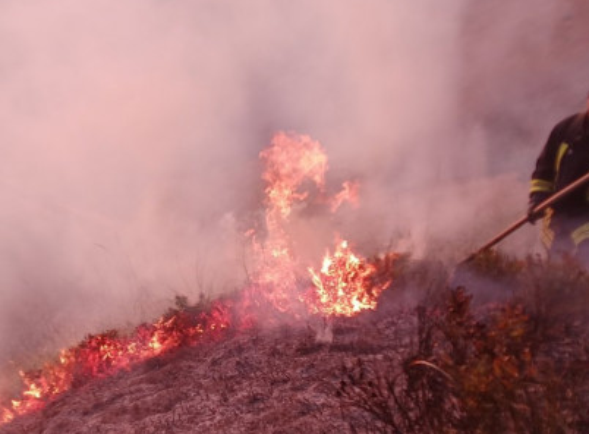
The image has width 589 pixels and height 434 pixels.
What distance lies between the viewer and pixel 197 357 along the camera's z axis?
5427 millimetres

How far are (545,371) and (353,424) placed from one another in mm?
1079

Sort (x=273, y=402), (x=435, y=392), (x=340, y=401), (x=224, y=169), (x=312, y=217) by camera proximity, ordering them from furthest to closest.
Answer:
1. (x=224, y=169)
2. (x=312, y=217)
3. (x=273, y=402)
4. (x=340, y=401)
5. (x=435, y=392)

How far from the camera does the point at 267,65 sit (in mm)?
23327

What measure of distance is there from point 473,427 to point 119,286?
8763mm

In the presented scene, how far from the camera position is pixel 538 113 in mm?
20744

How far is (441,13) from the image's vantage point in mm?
36311

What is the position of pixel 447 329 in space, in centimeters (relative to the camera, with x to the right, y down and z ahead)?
(78, 57, 297)

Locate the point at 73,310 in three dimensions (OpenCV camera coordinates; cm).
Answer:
(-396, 168, 1038)

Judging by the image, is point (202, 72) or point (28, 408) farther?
point (202, 72)

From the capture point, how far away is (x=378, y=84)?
22062 millimetres

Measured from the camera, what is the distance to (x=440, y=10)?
36452 mm

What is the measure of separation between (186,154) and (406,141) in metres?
6.64

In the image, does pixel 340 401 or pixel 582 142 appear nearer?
pixel 340 401

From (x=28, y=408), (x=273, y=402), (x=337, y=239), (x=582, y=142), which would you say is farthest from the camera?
(x=337, y=239)

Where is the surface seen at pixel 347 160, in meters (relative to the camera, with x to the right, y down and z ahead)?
(1.50, -1.57, 16.76)

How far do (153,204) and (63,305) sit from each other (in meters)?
3.11

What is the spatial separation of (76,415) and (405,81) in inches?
818

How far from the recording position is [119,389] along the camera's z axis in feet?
17.4

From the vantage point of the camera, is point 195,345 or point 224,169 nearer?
point 195,345

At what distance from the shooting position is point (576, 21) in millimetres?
28466

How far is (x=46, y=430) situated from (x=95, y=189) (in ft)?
30.8

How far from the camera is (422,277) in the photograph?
5682 millimetres
